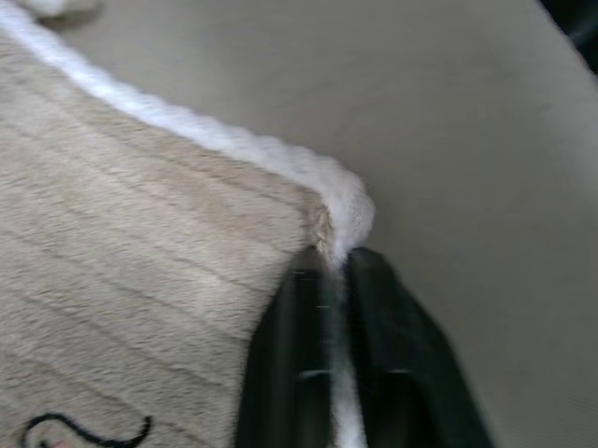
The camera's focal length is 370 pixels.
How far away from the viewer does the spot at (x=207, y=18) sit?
0.110 metres
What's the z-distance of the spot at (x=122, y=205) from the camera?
0.101 metres
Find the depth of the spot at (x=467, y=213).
0.098 metres
